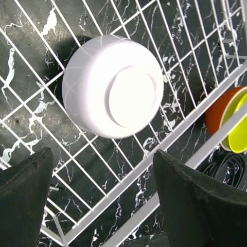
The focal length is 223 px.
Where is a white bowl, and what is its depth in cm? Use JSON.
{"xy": [114, 86], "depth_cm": 19.7}
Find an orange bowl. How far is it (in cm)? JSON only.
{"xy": [220, 110], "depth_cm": 36.5}
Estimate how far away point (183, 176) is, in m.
0.09
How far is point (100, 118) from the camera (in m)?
0.21
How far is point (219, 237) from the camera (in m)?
0.06
